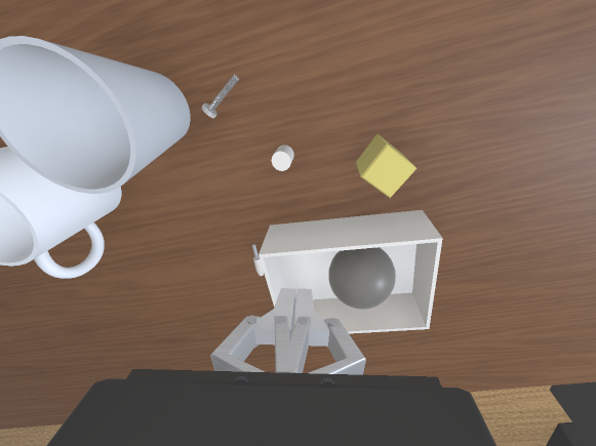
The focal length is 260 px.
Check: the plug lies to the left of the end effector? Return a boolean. True
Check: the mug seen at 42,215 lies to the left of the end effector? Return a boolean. True
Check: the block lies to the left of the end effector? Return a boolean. False
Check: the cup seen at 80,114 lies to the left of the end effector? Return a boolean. True
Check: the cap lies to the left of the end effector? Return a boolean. True
